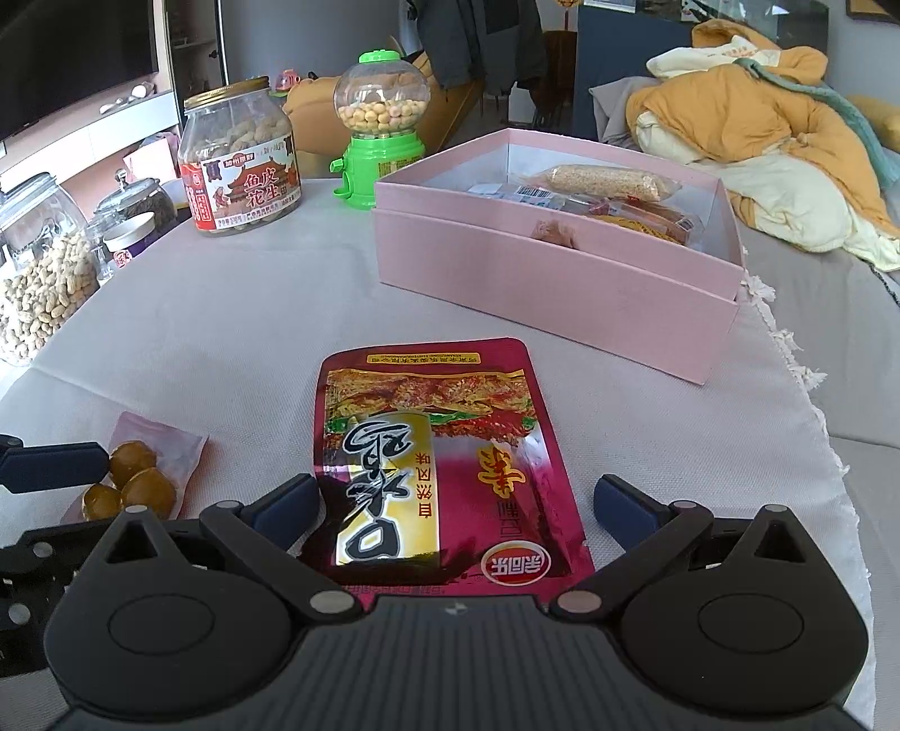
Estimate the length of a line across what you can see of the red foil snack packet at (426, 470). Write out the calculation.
True size ~ 9.1 cm
Edges: (314, 472), (565, 468)
Size in pixels = sqrt((565 - 314)**2 + (472 - 468)**2) = 251 px
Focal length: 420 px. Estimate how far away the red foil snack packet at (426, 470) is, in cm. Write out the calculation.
Distance from the camera = focal length * true size / size in pixels = 420 * 9.1 / 251 = 15.2 cm
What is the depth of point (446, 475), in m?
0.14
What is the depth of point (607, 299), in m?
0.19
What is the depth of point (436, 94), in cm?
115.8
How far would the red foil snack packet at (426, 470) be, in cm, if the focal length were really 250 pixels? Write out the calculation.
Distance from the camera = focal length * true size / size in pixels = 250 * 9.1 / 251 = 9.1 cm
